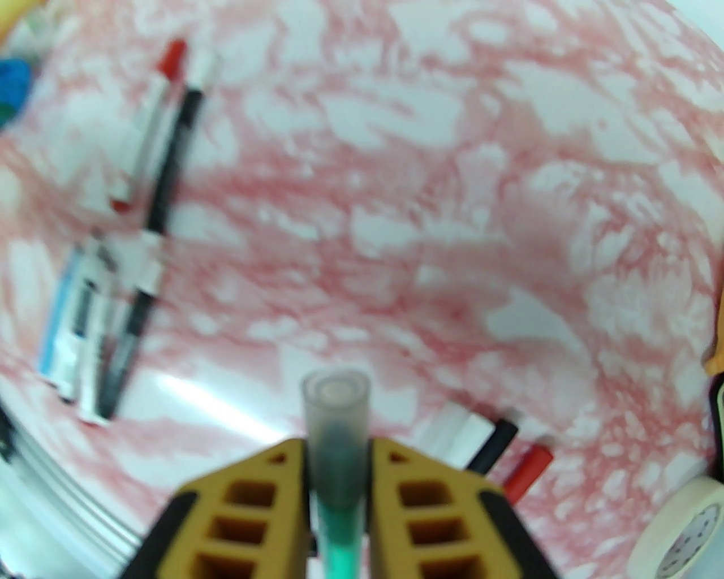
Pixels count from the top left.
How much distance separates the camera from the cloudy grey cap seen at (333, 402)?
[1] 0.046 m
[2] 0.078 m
2
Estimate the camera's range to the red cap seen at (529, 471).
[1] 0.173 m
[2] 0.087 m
1
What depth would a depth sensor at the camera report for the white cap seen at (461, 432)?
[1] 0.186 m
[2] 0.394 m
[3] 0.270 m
1
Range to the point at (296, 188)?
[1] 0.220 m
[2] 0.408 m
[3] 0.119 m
1
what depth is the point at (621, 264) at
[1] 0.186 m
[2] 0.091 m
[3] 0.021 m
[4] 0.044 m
1
